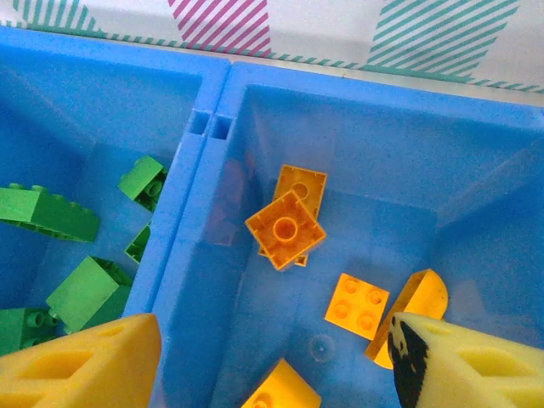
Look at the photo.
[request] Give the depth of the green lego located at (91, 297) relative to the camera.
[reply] 20.9 cm
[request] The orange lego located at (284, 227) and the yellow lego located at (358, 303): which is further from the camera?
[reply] the yellow lego
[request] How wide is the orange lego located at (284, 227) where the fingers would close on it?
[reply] 3.0 cm
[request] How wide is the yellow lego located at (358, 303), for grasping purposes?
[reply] 3.1 cm
